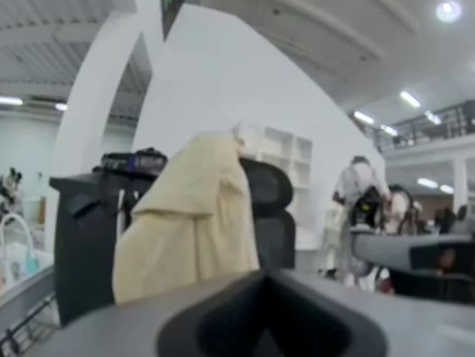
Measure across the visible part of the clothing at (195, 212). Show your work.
Actual size ≈ 22.9 cm
Edges: (130, 222), (251, 204)
Apparent size = √((251 − 130)² + (222 − 204)²) = 122 px
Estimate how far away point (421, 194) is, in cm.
557.2
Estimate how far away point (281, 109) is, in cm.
250.1
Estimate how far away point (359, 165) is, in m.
1.787
